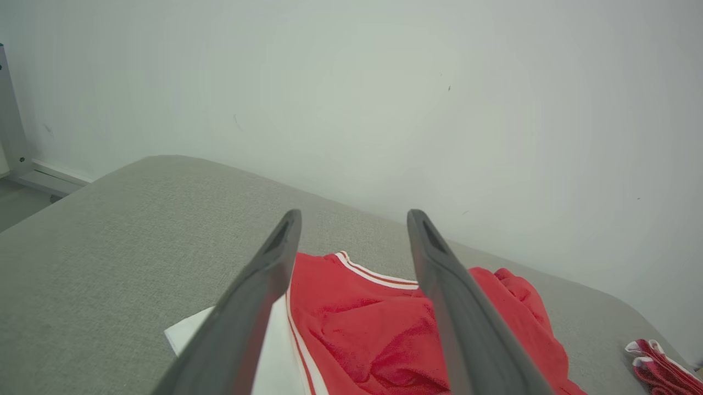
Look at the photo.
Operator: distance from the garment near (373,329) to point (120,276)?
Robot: The vector from the garment near (373,329) to point (120,276) has a length of 9.1 inches.
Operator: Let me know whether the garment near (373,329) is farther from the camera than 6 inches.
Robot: Yep
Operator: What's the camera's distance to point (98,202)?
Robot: Judging by eye, point (98,202) is 11.8 inches from the camera.
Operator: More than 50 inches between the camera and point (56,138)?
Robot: Nope
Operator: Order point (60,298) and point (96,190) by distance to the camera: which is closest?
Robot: Point (60,298) and point (96,190) differ in depth, and the closer of them is point (60,298).
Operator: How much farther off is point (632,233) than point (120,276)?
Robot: Subtracting the depth of point (120,276) from that of point (632,233) gives 15.9 inches.
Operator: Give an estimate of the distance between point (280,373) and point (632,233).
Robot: The distance from point (280,373) to point (632,233) is 34.8 inches.
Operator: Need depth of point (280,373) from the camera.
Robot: The distance between the lens and point (280,373) is 7.6 inches.
